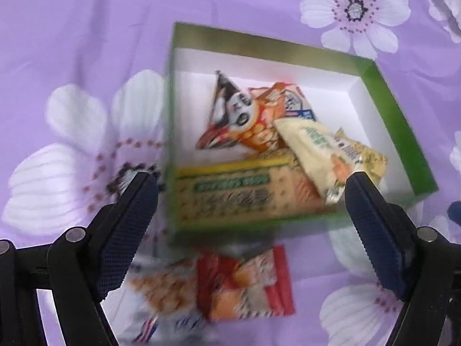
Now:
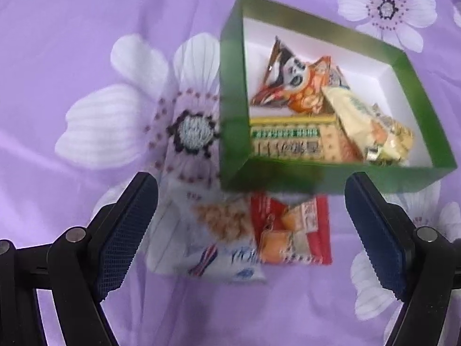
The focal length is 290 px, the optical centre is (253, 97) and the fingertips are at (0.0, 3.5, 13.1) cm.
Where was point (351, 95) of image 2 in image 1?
[308, 126]
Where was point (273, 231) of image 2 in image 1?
[223, 290]
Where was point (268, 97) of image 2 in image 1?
[213, 140]
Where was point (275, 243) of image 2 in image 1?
[226, 302]
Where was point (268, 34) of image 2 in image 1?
[214, 62]
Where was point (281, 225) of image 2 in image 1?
[232, 283]
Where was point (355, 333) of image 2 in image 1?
out of view
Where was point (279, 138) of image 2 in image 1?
[224, 189]
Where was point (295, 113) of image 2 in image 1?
[248, 152]
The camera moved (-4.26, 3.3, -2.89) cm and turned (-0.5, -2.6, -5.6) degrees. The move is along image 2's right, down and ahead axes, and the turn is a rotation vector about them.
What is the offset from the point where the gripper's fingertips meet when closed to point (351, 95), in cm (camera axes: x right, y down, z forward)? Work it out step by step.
Same point in image 1: (308, 126)
Lens distortion: small
With the camera's turn undone = (308, 126) rotated by (0.5, 2.6, 5.6) degrees = (319, 130)
Parallax in y = 130 - 95 = 35 px
Pixels from centre = 130 - 97 = 33 px
Depth = (focal length * move down - pixels from centre * move ahead) / parallax = (290 * 3.3 - 33 * (-2.89)) / 35 = (957 - (-95.37)) / 35 = 1052.37 / 35 = 30.1 cm
Right of the camera: about 10.6 cm
Down from the camera: about -0.2 cm
Offset = (right, down, depth) - fingertips = (10.6, -0.2, 30.1) - (0.0, 3.5, 13.1) = (10.6, -3.7, 17.0) cm
Would closing now pinch that exact spot? no
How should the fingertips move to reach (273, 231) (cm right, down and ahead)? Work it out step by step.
Same point in image 1: (223, 290)
Lens distortion: too large to triangulate
Estimated depth: about 20.8 cm
Right of the camera: about 1.6 cm
Down from the camera: about 10.4 cm
Offset = (right, down, depth) - fingertips = (1.6, 10.4, 20.8) - (0.0, 3.5, 13.1) = (1.6, 6.9, 7.7) cm
Would closing now pinch that exact spot? no
